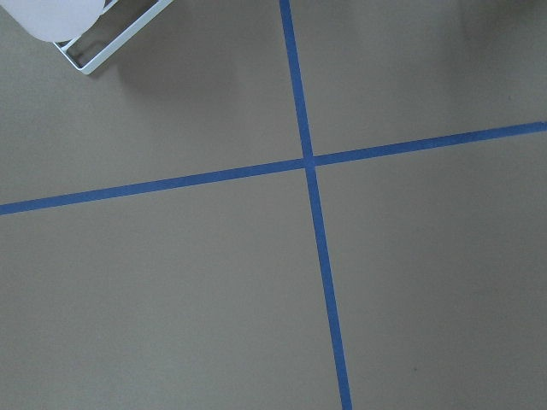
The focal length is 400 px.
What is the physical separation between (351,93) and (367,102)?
18 millimetres

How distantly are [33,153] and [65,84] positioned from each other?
76 mm

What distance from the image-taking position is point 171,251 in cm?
39.4

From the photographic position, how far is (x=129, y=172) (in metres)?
0.394

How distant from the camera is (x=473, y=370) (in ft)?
1.283

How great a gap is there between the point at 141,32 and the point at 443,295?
1.298 ft

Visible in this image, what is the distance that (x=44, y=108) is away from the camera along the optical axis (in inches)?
15.54

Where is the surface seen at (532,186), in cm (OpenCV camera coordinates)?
(25.3, -2.0, 38.9)

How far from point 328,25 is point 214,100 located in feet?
0.439

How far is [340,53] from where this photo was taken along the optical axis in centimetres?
39.0

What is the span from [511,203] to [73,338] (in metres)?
0.453

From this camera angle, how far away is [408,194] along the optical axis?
1.282 feet

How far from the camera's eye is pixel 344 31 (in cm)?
39.0

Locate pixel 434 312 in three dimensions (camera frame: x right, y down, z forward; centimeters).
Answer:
(15.8, 10.3, 39.1)

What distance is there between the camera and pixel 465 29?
0.388 meters

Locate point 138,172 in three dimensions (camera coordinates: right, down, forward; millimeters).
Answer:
(-135, -34, 394)

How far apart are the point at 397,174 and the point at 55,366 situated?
0.391m

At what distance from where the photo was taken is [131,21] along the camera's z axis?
1.279 feet
